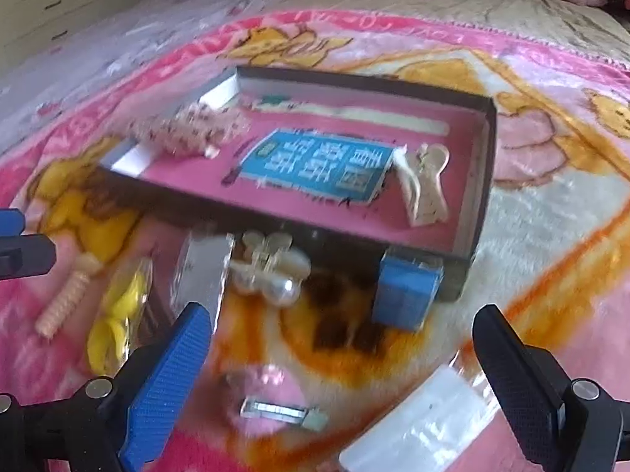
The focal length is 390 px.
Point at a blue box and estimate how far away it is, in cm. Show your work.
Position in the image: (405, 290)
Opposite edges: (377, 286), (436, 297)
Size in pixels = √((436 - 377)² + (297 - 286)²) = 60 px
Real size ≈ 3.0 cm
Distance from the camera = focal length · real size / size in pixels = 390 · 3.0 / 60 = 19.5 cm
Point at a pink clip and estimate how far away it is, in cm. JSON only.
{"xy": [276, 403], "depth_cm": 16.2}
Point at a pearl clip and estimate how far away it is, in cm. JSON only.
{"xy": [270, 271], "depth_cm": 21.6}
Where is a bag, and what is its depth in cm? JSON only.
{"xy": [119, 324], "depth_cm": 19.1}
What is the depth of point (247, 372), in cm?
16.7
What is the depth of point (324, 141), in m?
0.356
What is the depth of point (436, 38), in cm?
62.7
